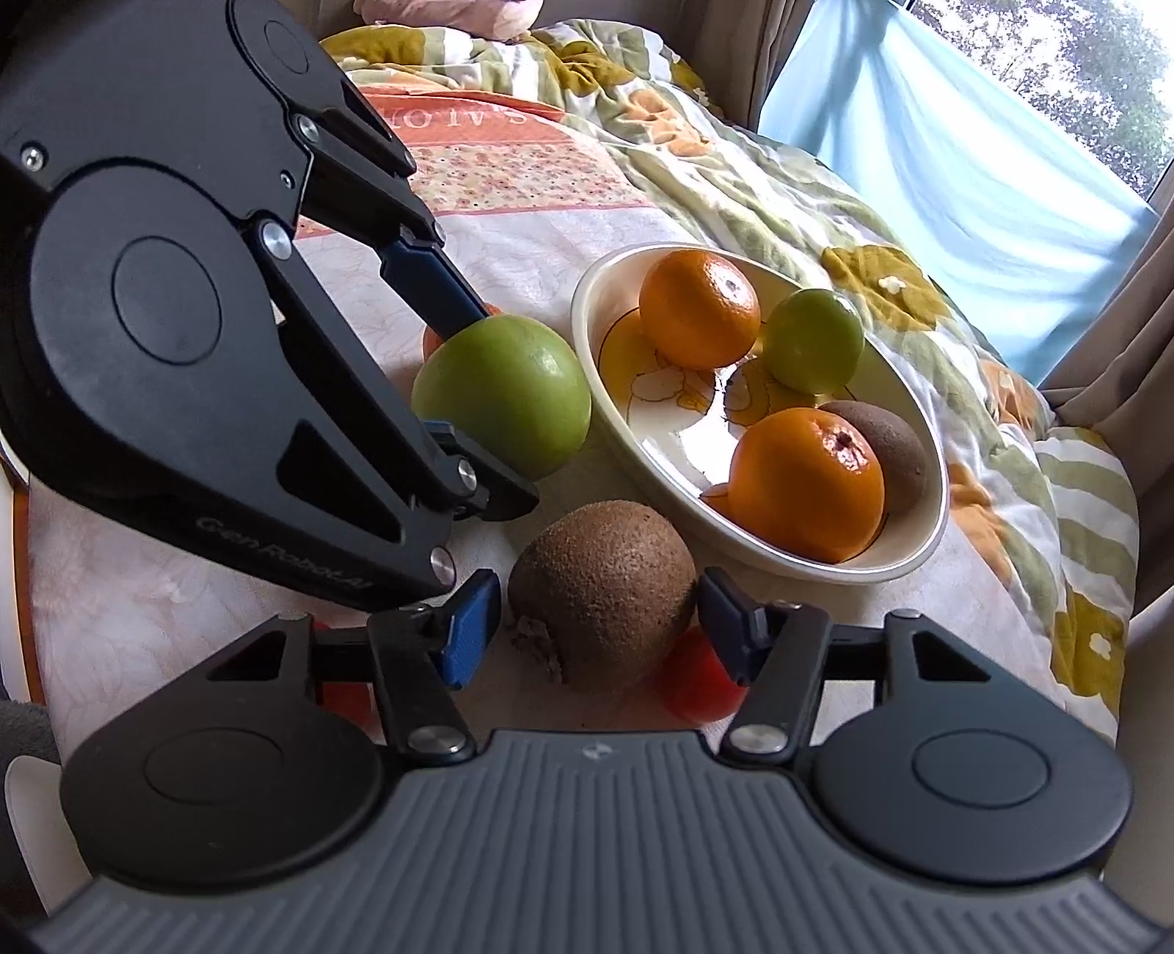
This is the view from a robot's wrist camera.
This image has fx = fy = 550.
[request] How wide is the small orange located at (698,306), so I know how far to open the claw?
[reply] 0.058 meters
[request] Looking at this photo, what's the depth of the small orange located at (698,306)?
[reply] 0.228 meters
